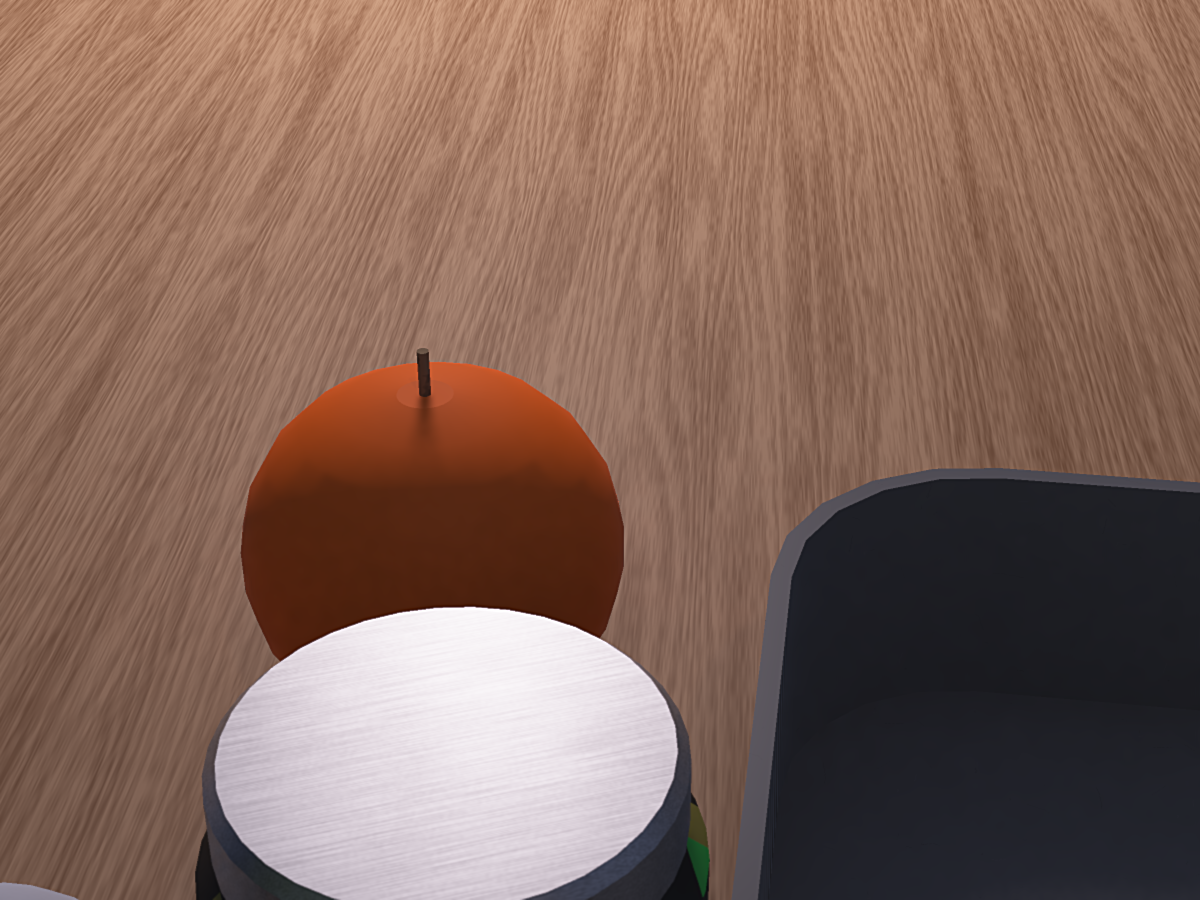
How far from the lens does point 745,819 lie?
317mm

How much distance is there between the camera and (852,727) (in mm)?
424

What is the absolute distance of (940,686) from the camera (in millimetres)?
434

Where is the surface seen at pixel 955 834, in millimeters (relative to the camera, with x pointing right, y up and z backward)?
(73, -79, -396)

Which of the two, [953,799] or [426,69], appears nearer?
[953,799]

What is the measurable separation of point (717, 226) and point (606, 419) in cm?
13.1

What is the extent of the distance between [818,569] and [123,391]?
0.247 meters

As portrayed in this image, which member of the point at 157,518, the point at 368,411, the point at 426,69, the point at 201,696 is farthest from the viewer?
the point at 426,69

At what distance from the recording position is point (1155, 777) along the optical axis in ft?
1.345

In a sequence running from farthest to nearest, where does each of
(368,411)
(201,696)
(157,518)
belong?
(157,518), (201,696), (368,411)

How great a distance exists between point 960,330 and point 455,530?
0.251 meters

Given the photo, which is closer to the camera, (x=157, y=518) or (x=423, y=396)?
(x=423, y=396)

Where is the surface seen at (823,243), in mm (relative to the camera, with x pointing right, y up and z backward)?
(74, 68, -638)

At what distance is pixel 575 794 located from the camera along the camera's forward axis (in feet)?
0.861

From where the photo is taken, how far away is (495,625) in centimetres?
29.5

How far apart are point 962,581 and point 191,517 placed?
202 mm

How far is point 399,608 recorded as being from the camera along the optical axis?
0.383 meters

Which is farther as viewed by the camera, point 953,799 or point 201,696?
point 201,696

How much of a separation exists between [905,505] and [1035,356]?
0.601ft

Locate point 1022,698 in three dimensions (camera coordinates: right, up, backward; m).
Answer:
(0.094, -0.056, -0.433)

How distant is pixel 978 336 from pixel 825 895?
0.246 meters

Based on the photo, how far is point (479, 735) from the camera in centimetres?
27.3

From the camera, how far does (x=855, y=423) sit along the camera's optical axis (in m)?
0.540
